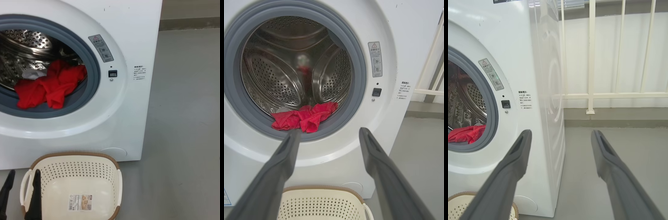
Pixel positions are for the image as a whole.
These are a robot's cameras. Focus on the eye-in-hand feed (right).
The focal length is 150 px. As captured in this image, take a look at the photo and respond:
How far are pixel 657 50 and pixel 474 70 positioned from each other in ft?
3.896

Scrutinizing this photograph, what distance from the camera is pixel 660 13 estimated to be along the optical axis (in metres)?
0.958

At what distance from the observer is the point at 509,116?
1.332 feet

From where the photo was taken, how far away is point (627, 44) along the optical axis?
3.441 feet

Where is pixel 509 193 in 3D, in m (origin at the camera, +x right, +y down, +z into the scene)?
(-0.021, 0.037, 0.065)

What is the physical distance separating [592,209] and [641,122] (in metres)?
0.746

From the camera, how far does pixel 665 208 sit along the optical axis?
1.761ft

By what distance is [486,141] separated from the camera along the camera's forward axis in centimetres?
45.1

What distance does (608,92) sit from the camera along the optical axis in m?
1.194

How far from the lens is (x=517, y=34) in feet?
1.007

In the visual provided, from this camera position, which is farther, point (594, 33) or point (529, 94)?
point (594, 33)

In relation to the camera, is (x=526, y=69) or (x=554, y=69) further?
(x=554, y=69)

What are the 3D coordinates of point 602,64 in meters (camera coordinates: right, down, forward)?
(0.338, -0.345, 1.119)

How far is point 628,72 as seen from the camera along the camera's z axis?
1118 millimetres

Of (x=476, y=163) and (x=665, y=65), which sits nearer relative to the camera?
(x=476, y=163)

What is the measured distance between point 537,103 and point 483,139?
0.742 ft

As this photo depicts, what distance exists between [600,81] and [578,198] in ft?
2.778

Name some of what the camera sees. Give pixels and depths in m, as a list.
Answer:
- white railing (636, 95): 1.098 m
